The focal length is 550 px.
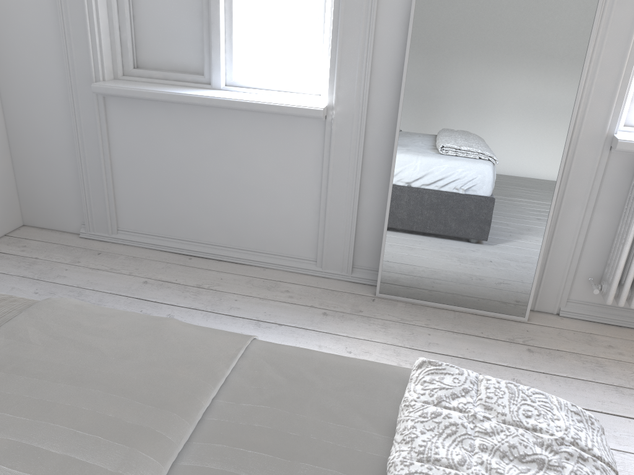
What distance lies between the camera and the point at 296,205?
258cm

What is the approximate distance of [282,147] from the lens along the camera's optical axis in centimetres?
248

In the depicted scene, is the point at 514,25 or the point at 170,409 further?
the point at 514,25

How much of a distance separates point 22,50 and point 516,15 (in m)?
2.20

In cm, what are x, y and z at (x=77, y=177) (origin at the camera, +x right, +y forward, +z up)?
(-123, 281, 30)

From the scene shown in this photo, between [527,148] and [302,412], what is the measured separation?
5.15ft

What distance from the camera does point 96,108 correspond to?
8.52 ft

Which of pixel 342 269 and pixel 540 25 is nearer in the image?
pixel 540 25

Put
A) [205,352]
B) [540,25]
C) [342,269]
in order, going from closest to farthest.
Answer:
[205,352] < [540,25] < [342,269]

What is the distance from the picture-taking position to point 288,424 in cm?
101

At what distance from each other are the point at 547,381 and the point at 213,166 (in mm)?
1700

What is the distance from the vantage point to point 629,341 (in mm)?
2303

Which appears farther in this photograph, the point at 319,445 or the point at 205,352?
the point at 205,352

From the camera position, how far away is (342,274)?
2.64 metres

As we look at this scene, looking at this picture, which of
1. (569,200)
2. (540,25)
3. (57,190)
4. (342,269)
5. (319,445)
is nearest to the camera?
(319,445)

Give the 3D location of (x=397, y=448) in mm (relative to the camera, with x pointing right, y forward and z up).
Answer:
(135, 922, -357)

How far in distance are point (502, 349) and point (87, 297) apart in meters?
1.75

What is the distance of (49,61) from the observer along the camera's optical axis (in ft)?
8.48

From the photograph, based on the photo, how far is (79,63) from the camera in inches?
99.6

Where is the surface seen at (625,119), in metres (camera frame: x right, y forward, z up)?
(1.24, 2.20, 0.47)

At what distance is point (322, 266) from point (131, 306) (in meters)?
0.89

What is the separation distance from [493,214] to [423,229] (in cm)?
29

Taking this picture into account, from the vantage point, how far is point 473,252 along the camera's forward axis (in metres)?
2.35
